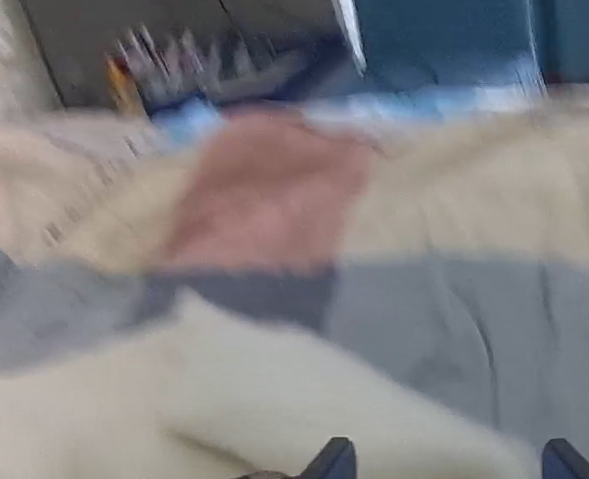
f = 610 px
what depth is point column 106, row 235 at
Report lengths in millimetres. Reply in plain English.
It's 544 millimetres away.
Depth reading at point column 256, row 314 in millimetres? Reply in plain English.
It's 400 millimetres away.
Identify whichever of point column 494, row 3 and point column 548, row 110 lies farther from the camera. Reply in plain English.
I'd go with point column 494, row 3.
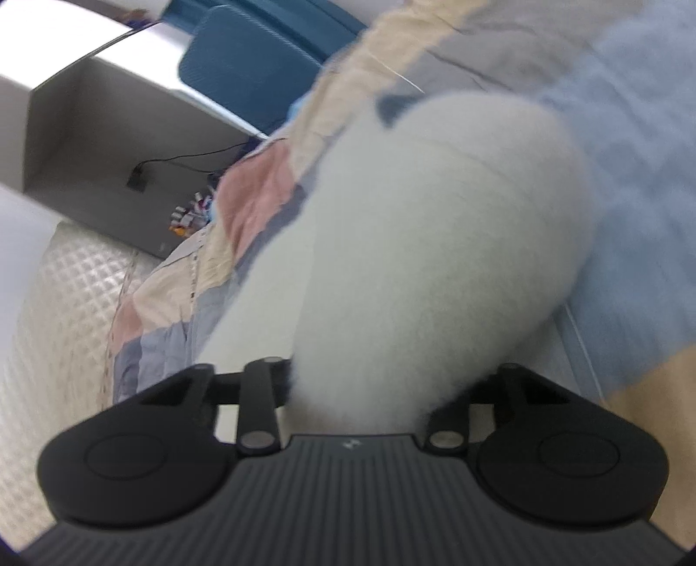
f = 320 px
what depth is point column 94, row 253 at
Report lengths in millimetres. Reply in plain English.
It's 850 millimetres away.
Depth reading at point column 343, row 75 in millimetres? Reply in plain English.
It's 396 millimetres away.
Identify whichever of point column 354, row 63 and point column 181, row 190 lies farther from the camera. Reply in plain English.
I'd go with point column 181, row 190.
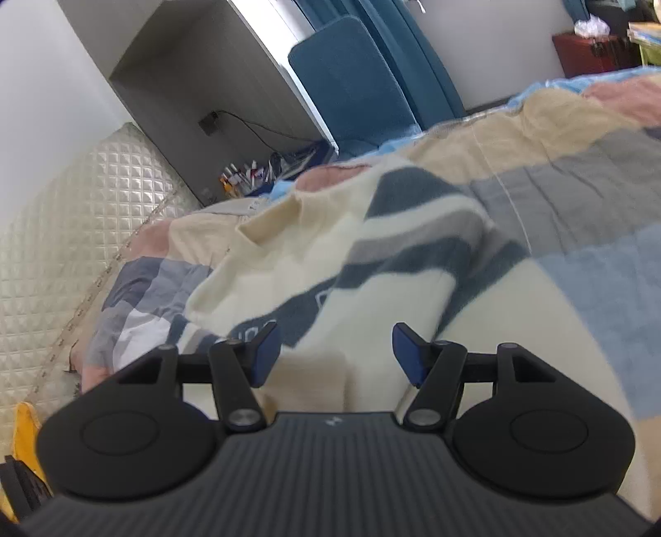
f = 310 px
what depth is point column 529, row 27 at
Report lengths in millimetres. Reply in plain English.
It's 1277 millimetres away.
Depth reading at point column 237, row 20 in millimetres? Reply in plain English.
It's 947 millimetres away.
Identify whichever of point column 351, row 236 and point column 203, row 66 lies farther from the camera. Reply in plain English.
I'd go with point column 203, row 66.
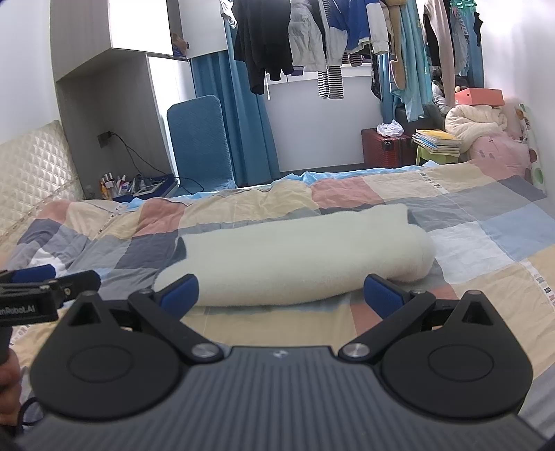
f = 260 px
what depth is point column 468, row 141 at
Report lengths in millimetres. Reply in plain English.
It's 1345 millimetres away.
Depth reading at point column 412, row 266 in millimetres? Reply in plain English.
It's 344 millimetres away.
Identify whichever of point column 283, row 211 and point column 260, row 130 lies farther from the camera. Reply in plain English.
I'd go with point column 260, row 130.
